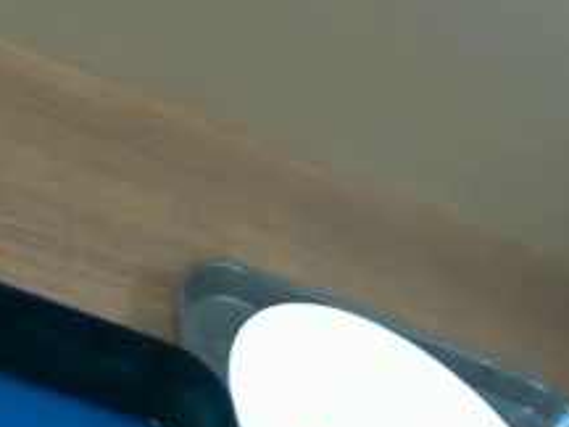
For this image, determine the depth of pixel x=401, y=301. Answer in a sentence.
=> Pixel x=401, y=301 appears at a camera distance of 58.8 centimetres.
Estimate, in the real 3D scene, the distance from pixel x=275, y=6 to pixel x=401, y=301. Answer in a sentence.
=> The segment joining pixel x=275, y=6 and pixel x=401, y=301 has a length of 22.5 centimetres.
Determine the distance from pixel x=196, y=338 to pixel x=554, y=3. Answer in a sentence.
=> Pixel x=554, y=3 lies at a distance from pixel x=196, y=338 of about 41.1 centimetres.
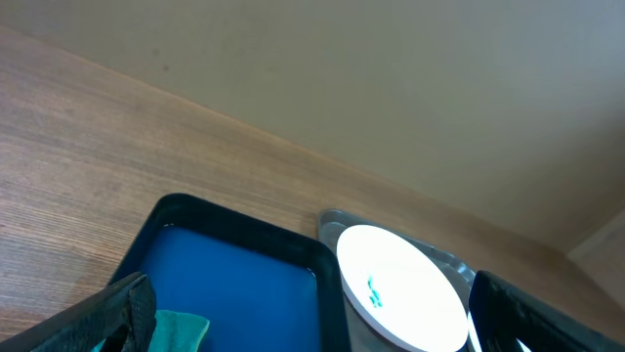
For this image, determine the depth of pixel x=489, y=97. Answer in a sentence.
=> Pixel x=489, y=97 appears at a camera distance of 62.7 centimetres.
Estimate, in the real 3D scene, the distance from pixel x=259, y=123 to pixel x=502, y=44. Answer in a sentence.
=> The segment joining pixel x=259, y=123 and pixel x=502, y=44 has a length of 47.0 centimetres.
Determine the distance from pixel x=274, y=319 to pixel x=118, y=325. Answer in a sentence.
=> Pixel x=118, y=325 lies at a distance from pixel x=274, y=319 of about 22.7 centimetres.
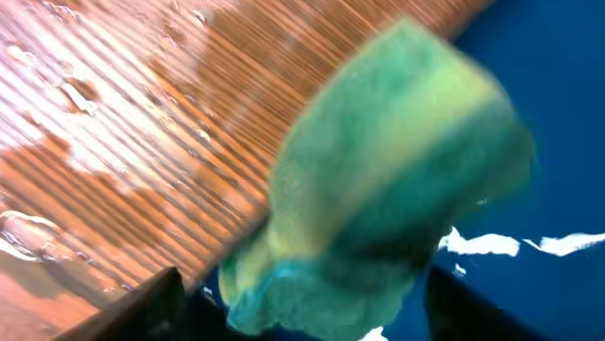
For this image, determine the depth of pixel x=377, y=146. Answer in a sentence.
=> Pixel x=377, y=146 appears at a camera distance of 10.2 centimetres.
Estimate, in the real 3D scene, the distance from pixel x=444, y=137 to pixel x=327, y=237. Answer in a sentence.
=> The segment joining pixel x=444, y=137 and pixel x=327, y=237 has a length of 4.9 centimetres.
Determine the distance from pixel x=377, y=146 to pixel x=466, y=23. Answer in a sentence.
=> Pixel x=466, y=23 lies at a distance from pixel x=377, y=146 of about 5.8 centimetres.
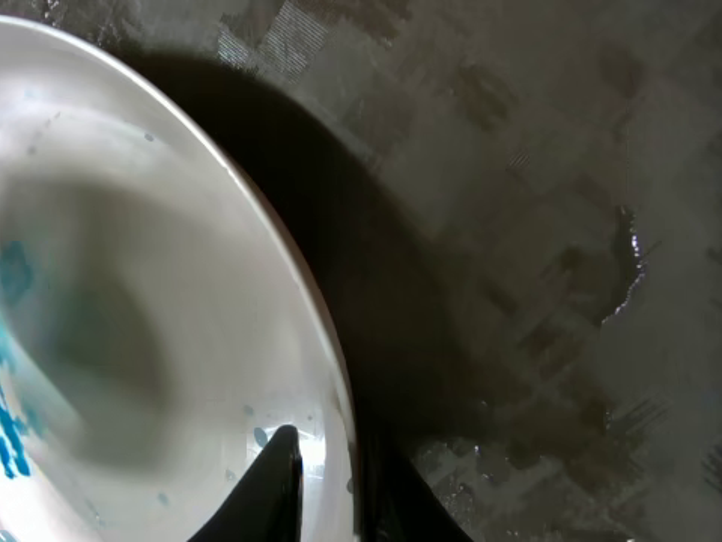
For this image, determine the depth of pixel x=448, y=122. Answer in a sentence.
=> Pixel x=448, y=122 appears at a camera distance of 9.1 centimetres.
Estimate, in the real 3D scene, the distance from pixel x=145, y=428 to pixel x=248, y=185. Answer in a sentence.
=> The segment joining pixel x=145, y=428 and pixel x=248, y=185 has a length of 7.3 centimetres.
Determine the distance from pixel x=504, y=250 to pixel x=154, y=316. Answer in a sentence.
=> Pixel x=154, y=316 lies at a distance from pixel x=504, y=250 of about 8.3 centimetres.
